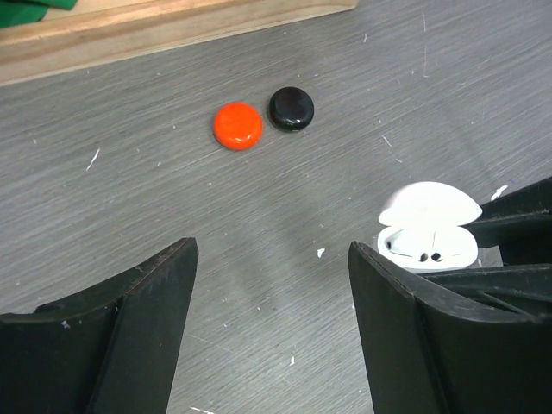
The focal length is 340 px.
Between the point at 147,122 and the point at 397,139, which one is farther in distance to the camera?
the point at 397,139

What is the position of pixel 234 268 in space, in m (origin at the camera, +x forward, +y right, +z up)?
(0.324, -0.040, -0.058)

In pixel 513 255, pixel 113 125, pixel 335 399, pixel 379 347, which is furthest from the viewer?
pixel 113 125

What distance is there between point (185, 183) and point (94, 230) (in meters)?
0.093

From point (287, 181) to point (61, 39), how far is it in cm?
24.5

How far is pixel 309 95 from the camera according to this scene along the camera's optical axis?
38.2cm

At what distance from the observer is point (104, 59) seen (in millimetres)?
342

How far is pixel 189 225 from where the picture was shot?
326 mm

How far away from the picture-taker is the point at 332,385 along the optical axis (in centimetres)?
31.5

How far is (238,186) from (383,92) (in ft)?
0.688

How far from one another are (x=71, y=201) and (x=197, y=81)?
6.86 inches

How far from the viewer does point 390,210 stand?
158 millimetres

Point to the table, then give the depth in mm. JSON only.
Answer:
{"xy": [129, 198], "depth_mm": 321}

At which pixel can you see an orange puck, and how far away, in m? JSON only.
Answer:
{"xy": [237, 126], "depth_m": 0.337}

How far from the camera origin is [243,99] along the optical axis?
1.200ft

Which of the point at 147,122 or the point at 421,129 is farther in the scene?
the point at 421,129

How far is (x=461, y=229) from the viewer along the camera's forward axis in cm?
16.3

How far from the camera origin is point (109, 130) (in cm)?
33.3

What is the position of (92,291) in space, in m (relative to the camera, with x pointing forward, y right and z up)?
(0.088, -0.048, -0.022)

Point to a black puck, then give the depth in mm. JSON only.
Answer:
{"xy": [291, 109], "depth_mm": 353}
